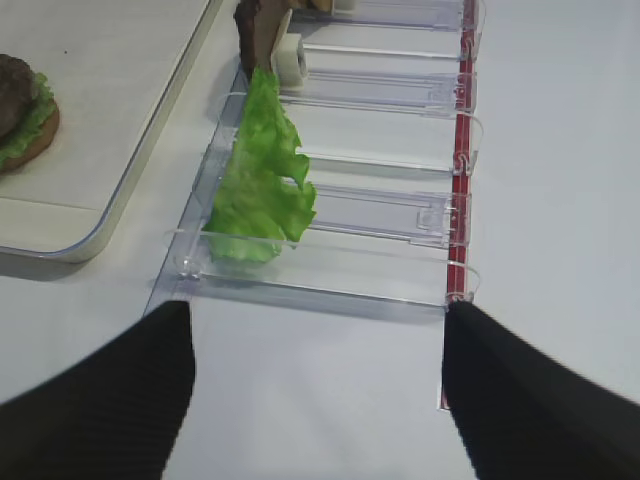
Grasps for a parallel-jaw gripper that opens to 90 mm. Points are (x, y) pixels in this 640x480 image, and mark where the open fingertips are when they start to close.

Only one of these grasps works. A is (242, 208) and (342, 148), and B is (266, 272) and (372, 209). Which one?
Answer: A

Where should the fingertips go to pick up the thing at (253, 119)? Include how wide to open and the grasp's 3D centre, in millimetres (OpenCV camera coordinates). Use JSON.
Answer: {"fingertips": [[202, 126], [340, 141]], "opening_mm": 81, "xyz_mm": [-30, -52, 278]}

